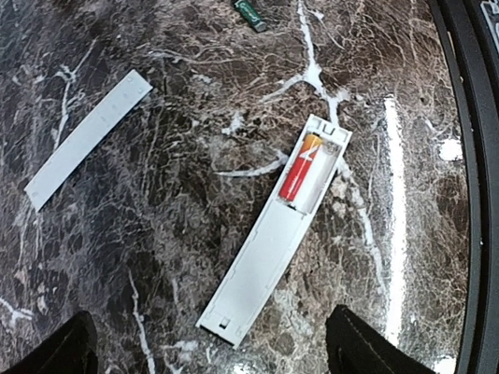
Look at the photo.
If the photo were flipped upside down, which of the green battery near (241, 4) or the red battery near (311, 143) would end up nearer the top edge?
Answer:
the red battery
From the camera's view, is it false that the red battery near (311, 143) is to the left of the gripper?
Answer:
yes
Measuring in pixels up from the bottom edge of the photo, is the red battery near (311, 143) at a greater height than the green battery near (241, 4)?
Answer:
no
